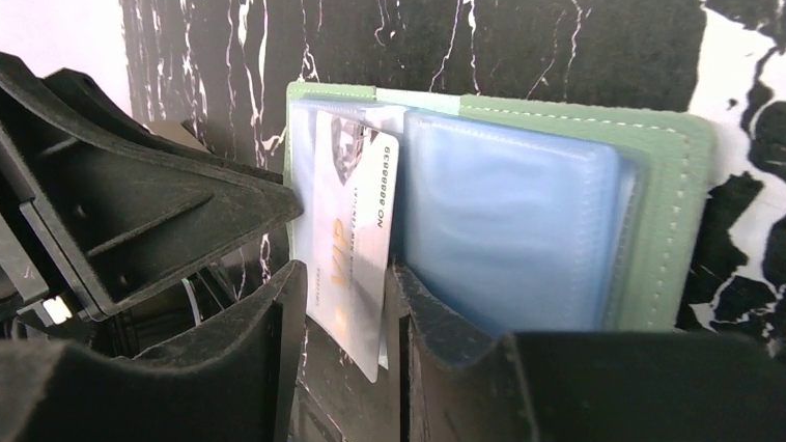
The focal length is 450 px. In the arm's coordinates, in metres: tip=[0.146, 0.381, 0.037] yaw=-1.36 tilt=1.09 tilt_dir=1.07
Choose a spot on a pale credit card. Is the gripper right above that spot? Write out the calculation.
Pale credit card: pixel (346, 224)
Going straight down, the gripper lands at: (366, 264)
Error right in the image ≈ -0.011 m
Error up in the image ≈ 0.012 m
Image right, in the arm's axes = (cos(yaw), sin(yaw)) = (cos(-1.36), sin(-1.36)) = (0.209, -0.978)
Image up, in the arm's axes = (-sin(yaw), cos(yaw)) = (0.978, 0.209)
Move = error right × image right + error up × image up = -0.011 × (0.209, -0.978) + 0.012 × (0.978, 0.209) = (0.009, 0.013) m
New position = tip + move = (0.146, 0.381) + (0.009, 0.013) = (0.155, 0.394) m
Distance to move = √(0.009² + 0.013²) = 0.016 m
Lined up (within 0.02 m)? 0.016 < 0.02, so yes
